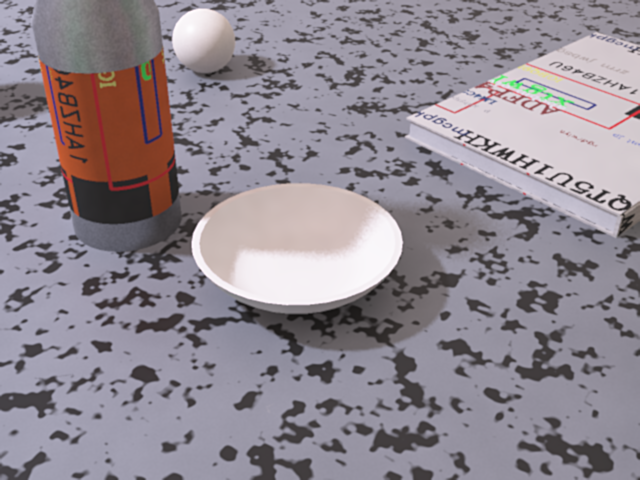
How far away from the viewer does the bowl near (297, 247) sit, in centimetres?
36.2
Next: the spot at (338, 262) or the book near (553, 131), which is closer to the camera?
spot at (338, 262)
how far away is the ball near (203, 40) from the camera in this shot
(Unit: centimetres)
49.9
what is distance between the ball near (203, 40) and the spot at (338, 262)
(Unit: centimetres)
21.3
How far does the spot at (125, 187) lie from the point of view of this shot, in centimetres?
34.7
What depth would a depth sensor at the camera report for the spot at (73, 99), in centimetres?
32.3
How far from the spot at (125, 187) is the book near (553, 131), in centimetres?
23.0
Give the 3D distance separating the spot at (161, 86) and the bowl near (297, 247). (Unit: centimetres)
9.1
